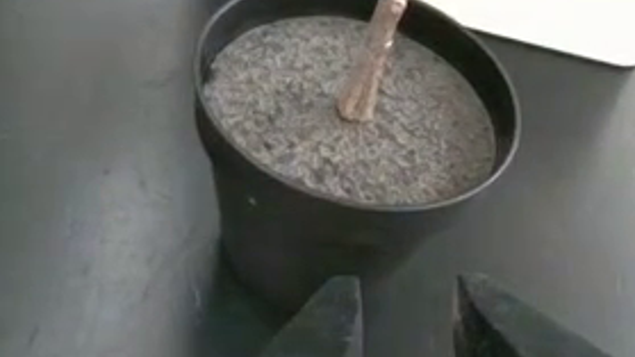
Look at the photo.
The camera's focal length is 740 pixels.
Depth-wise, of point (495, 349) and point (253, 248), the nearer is point (495, 349).
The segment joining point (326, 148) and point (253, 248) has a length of 50 mm.
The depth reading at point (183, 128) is 369 mm.
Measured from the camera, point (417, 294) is 329 mm away.
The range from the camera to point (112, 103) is 371 mm.
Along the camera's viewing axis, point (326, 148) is 263 mm out.
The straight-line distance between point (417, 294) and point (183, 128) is 140 mm.
